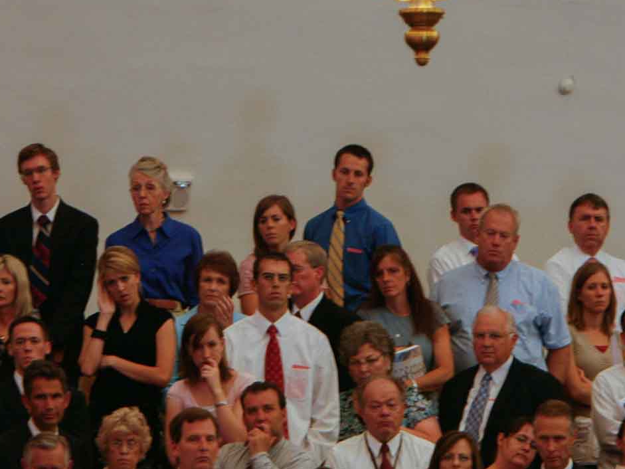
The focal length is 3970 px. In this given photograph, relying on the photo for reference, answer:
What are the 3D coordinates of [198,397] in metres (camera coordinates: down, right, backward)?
(0.57, -0.40, -13.96)

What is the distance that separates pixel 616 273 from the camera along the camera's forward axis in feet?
54.1

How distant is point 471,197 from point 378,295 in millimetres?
1396

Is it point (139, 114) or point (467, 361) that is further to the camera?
point (139, 114)

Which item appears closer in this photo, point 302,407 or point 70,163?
point 302,407

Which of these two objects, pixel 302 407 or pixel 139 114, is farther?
pixel 139 114

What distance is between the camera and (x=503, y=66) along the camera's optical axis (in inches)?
760

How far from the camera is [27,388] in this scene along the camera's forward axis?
1352 centimetres

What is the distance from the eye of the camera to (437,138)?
19.1 metres

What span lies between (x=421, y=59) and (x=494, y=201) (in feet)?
33.2

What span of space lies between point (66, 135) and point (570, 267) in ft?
9.95

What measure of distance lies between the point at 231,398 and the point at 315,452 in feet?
1.26

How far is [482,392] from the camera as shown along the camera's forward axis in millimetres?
14472

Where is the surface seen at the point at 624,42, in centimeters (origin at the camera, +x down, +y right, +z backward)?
(-96, 155, -1967)

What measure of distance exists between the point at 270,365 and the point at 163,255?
1.70 m

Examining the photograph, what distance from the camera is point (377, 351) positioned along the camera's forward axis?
1412cm

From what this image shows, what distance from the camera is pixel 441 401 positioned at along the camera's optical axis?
1462 centimetres

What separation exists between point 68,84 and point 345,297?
2.92 meters

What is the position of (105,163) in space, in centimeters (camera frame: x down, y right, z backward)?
(-33, -96, -1840)

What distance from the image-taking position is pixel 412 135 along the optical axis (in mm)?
19082

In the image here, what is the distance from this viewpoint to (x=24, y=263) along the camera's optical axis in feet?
51.1
